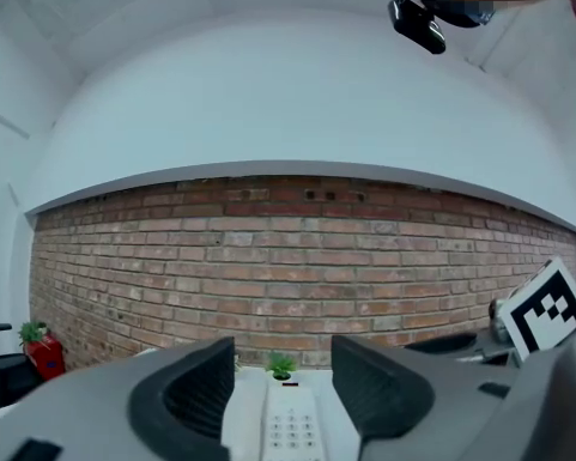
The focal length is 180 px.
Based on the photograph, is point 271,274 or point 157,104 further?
point 157,104

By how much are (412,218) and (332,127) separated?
447mm

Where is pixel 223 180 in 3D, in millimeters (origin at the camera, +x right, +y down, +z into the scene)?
(-253, -202, 683)

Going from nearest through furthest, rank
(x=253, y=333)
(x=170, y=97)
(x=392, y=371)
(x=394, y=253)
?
(x=392, y=371), (x=253, y=333), (x=394, y=253), (x=170, y=97)

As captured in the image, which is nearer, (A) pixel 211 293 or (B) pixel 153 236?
(A) pixel 211 293

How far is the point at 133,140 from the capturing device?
60.1cm

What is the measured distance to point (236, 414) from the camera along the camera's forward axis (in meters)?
0.27

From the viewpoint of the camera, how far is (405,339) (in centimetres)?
50.9

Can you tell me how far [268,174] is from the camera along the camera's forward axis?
62.3 cm

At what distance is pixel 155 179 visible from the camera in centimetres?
60.7

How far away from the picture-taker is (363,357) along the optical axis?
62 millimetres

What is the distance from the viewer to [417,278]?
1.857 feet

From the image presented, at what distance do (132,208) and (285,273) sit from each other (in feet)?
2.47

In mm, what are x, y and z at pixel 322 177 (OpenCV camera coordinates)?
(131, -200, 672)

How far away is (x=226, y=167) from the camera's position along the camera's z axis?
570mm

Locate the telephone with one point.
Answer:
(291,431)

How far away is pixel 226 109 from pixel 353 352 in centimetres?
78.8

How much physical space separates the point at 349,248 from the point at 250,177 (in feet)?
1.47
